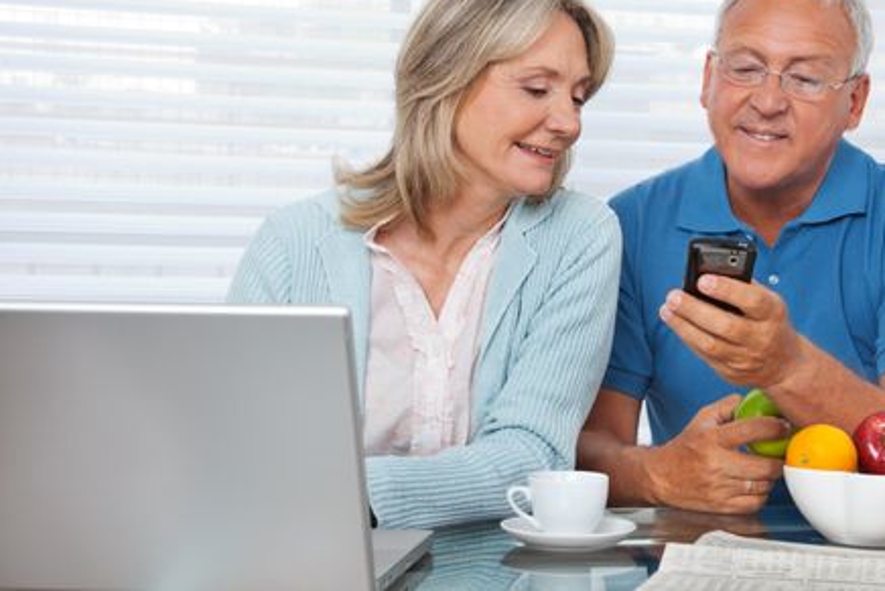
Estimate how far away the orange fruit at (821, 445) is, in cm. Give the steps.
Edge pixels: (785, 452), (858, 456)
Actual size: about 6.9 cm
Size in the image = sqrt((858 - 785)^2 + (456 - 452)^2) = 73 px
Focal length: about 2260 px
Depth = focal length * actual size / size in the image = 2260 * 6.9 / 73 = 213.6 cm
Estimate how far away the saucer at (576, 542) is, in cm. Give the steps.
Edge pixels: (501, 529), (636, 525)
Actual size: about 12.1 cm
Size in the image = sqrt((636 - 501)^2 + (529 - 525)^2) = 135 px
Depth = focal length * actual size / size in the image = 2260 * 12.1 / 135 = 202.6 cm
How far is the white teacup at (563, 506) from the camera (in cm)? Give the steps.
Edge pixels: (505, 498), (608, 498)
Actual size: about 9.2 cm
Size in the image = 608 - 505 = 103 px
Depth = focal length * actual size / size in the image = 2260 * 9.2 / 103 = 201.9 cm
